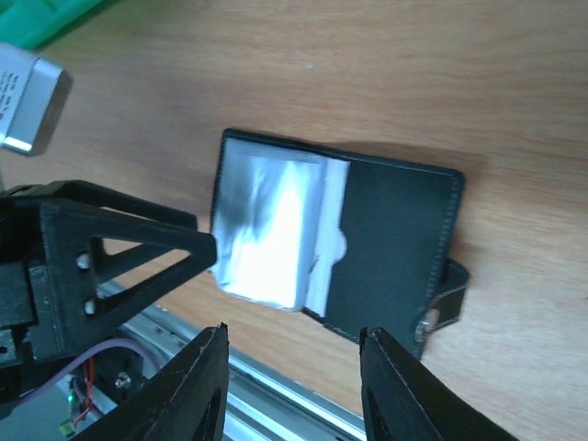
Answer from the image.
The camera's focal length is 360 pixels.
How far forward along the tool axis does the card holder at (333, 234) sit relative to the gripper's fingertips? I need it in mm. Digits only. Answer: 108
Lateral offset, tool tip to the card holder? I need it in mm. Answer: right by 22
